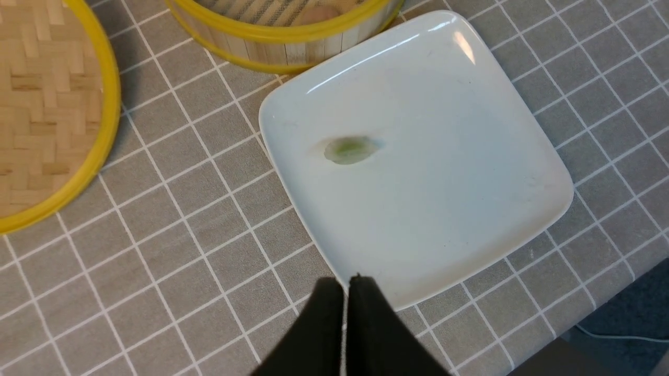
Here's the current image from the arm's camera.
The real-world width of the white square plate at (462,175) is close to 0.237 m.
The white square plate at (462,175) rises 0.022 m from the table.
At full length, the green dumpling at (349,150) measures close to 0.051 m.
